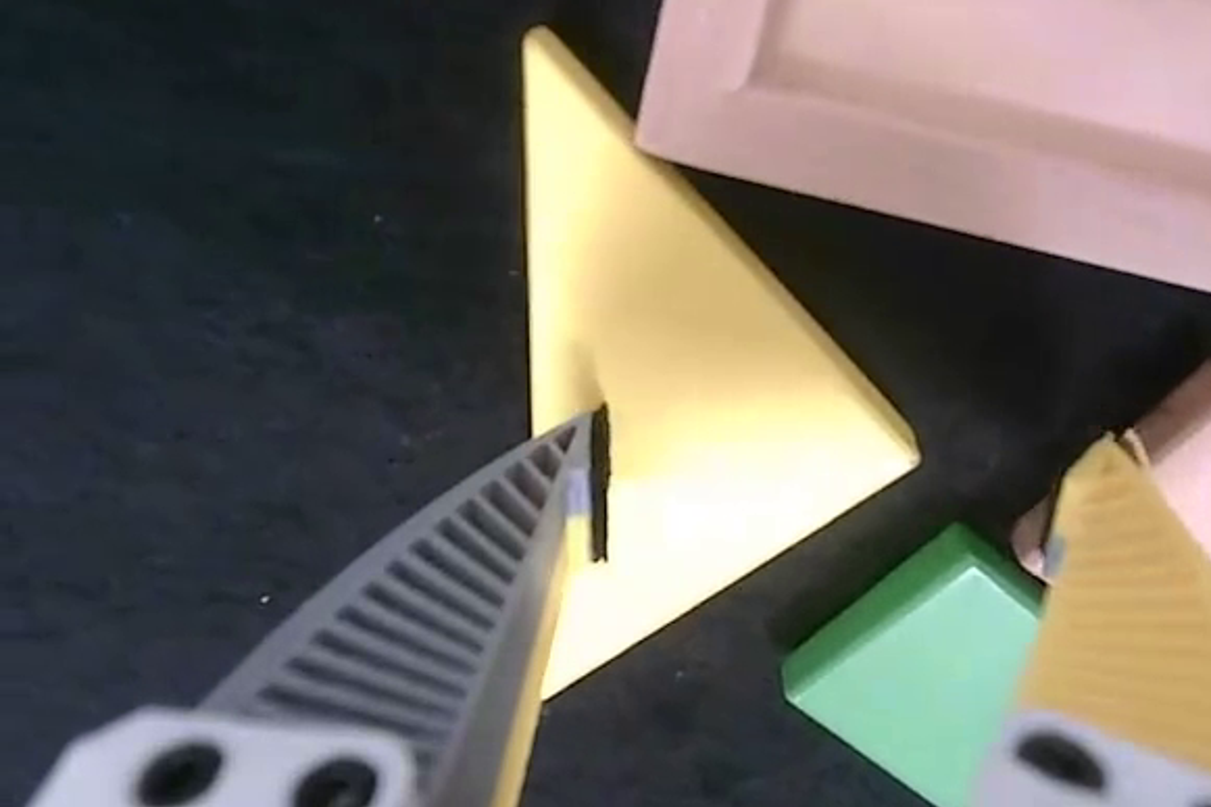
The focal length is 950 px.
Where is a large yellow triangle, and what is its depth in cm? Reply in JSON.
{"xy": [686, 372], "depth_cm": 12.4}
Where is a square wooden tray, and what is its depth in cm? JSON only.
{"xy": [1003, 78], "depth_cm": 10.5}
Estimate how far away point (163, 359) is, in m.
0.128
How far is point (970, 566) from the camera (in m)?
0.129
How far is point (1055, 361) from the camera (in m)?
0.123
